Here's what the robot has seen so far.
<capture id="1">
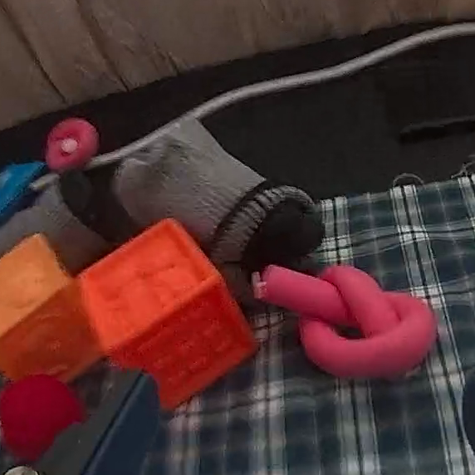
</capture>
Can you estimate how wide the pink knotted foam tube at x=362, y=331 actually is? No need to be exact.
About 4 centimeters, judging by the image.
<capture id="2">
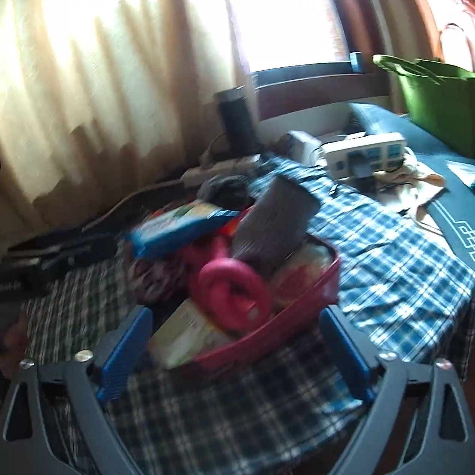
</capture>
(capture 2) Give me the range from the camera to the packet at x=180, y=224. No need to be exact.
It's roughly 19 centimeters from the lens.
